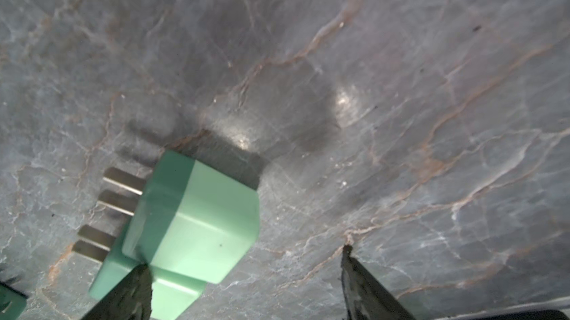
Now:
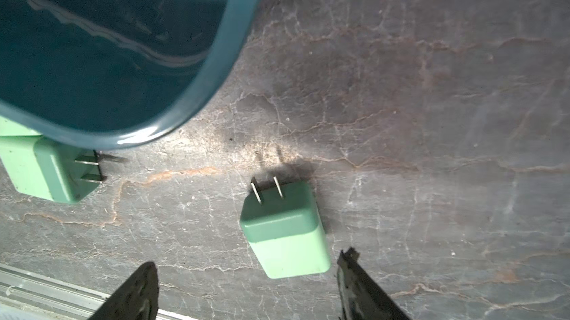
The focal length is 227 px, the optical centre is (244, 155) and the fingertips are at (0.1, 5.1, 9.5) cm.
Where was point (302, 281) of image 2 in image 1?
[243, 288]
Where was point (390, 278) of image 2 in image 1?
[313, 243]
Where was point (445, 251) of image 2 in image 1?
[333, 186]
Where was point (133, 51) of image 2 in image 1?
out of view
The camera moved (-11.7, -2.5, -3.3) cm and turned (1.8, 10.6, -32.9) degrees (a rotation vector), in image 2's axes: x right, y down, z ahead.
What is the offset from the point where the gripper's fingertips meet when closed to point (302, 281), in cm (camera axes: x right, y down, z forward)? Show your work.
Match in image 1: (243, 288)
Lens distortion: small
With the camera's turn undone = (243, 288) rotated by (-1.8, -10.6, 32.9) degrees = (122, 269)
Shift in x = 122 - 302 = -180 px
Pixels from centre = 122 - 244 = -122 px
Depth = (focal length * move right - pixels from centre * move ahead) / shift = (227 * (-11.7) - (-122) * (-3.3)) / (-180) = (-2655.9 - 402.6) / (-180) = -3058.5 / (-180) = 17.0 cm
Right of the camera ≈ 4.3 cm
Down from the camera ≈ 8.9 cm
Offset = (right, down, depth) - fingertips = (4.3, 8.9, 17.0) - (0.1, 5.1, 9.5) = (4.2, 3.8, 7.5) cm
Would the fingertips close on that exact spot? no
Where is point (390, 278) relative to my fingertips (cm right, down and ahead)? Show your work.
Match in image 1: (313, 243)
Lens distortion: small
With the camera's turn undone = (313, 243) rotated by (-1.8, -10.6, 32.9) degrees = (212, 261)
Shift in x = 212 - 390 = -178 px
Pixels from centre = 212 - 244 = -32 px
Depth = (focal length * move right - pixels from centre * move ahead) / shift = (227 * (-11.7) - (-32) * (-3.3)) / (-178) = (-2655.9 - 105.6) / (-178) = -2761.5 / (-178) = 15.5 cm
Right of the camera ≈ 9.9 cm
Down from the camera ≈ 7.8 cm
Offset = (right, down, depth) - fingertips = (9.9, 7.8, 15.5) - (0.1, 5.1, 9.5) = (9.8, 2.7, 6.0) cm
Would the fingertips close on that exact spot? no
